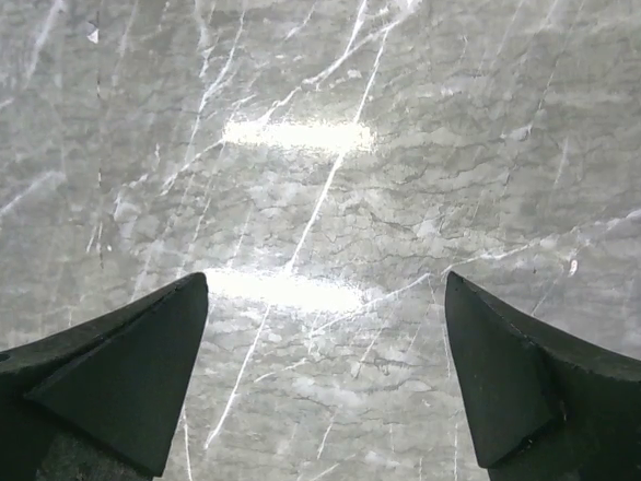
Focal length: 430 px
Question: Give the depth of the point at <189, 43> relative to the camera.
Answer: 29.8cm

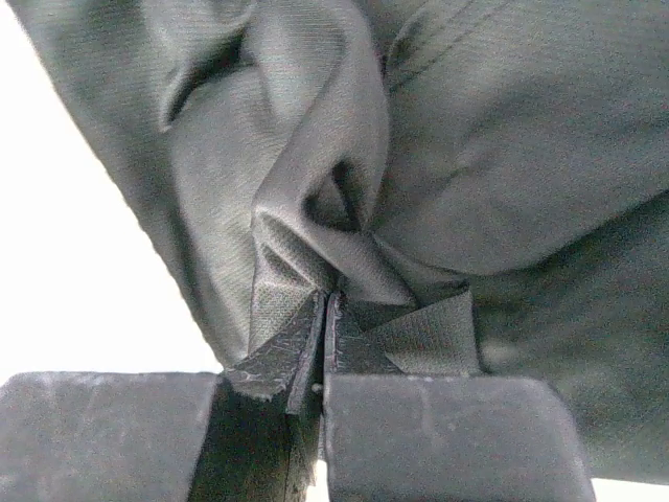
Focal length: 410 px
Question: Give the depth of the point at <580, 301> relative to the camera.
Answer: 11.7cm

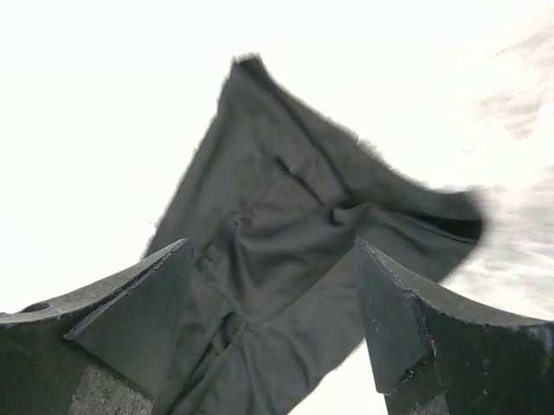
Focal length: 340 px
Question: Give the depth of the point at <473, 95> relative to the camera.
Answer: 23.7cm

